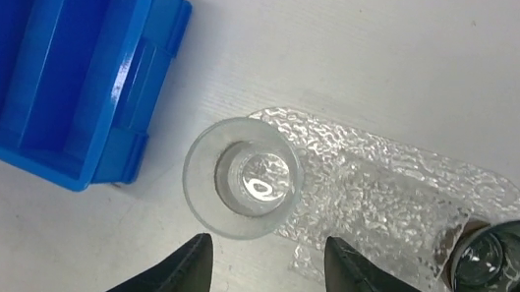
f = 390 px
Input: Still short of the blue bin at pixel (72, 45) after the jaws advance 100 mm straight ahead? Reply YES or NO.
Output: YES
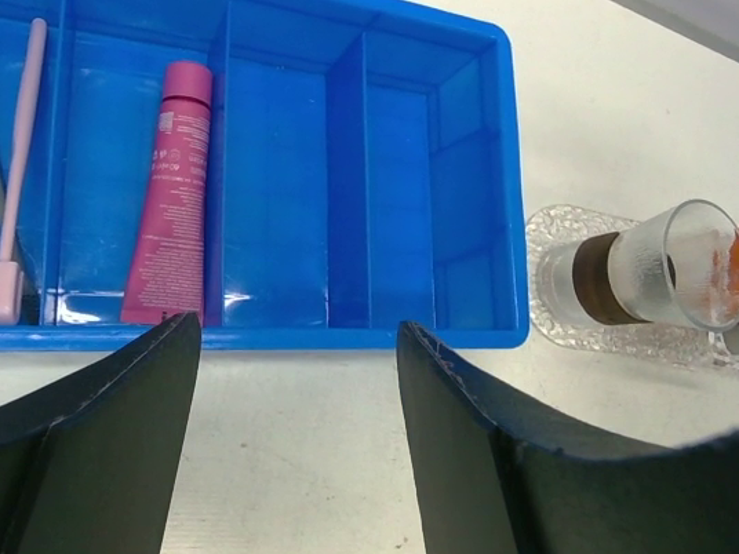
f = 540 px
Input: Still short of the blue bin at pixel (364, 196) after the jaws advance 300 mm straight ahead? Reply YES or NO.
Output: NO
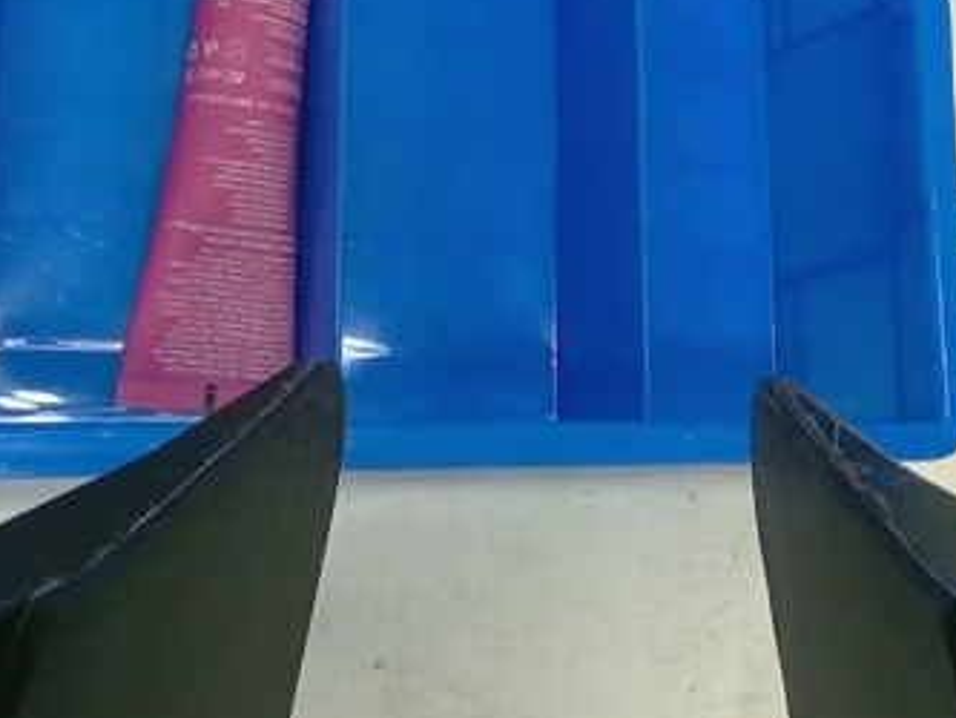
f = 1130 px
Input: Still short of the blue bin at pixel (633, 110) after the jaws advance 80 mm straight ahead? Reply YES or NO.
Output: YES
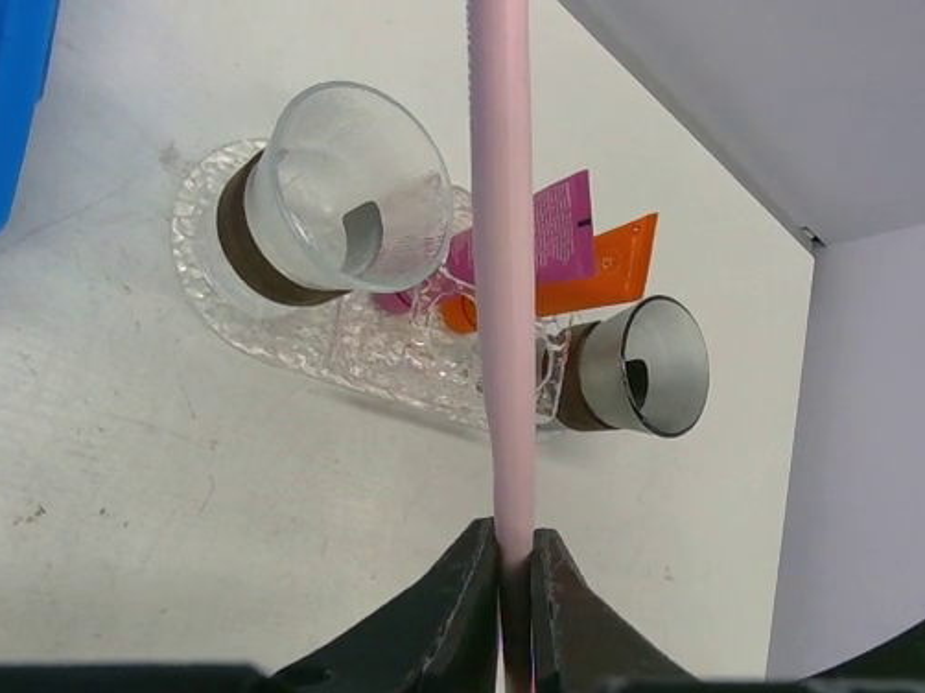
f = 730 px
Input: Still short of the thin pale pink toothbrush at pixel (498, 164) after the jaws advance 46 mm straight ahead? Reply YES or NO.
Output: NO
